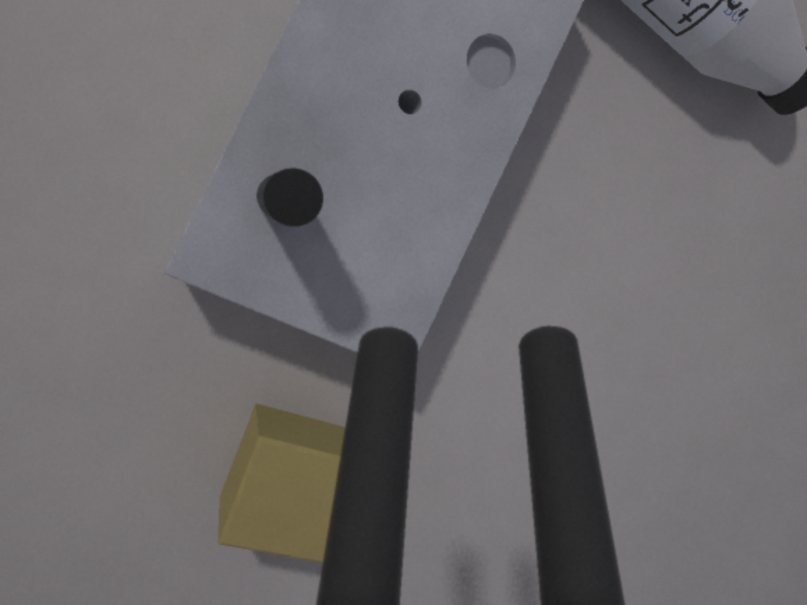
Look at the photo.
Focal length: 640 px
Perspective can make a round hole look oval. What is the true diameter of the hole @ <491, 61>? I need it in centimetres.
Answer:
2.0 centimetres
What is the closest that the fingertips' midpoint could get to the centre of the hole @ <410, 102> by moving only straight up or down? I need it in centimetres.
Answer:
6.3 centimetres
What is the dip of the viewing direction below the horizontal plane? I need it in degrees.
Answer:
73°
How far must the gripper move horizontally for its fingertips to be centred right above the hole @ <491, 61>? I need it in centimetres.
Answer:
9.5 centimetres
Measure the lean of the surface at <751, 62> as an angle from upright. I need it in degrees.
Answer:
35°
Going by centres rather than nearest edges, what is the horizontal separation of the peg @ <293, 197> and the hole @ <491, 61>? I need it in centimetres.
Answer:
9.5 centimetres
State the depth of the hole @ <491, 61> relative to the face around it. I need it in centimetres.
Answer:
0.5 centimetres
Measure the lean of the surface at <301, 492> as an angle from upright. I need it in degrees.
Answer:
90°
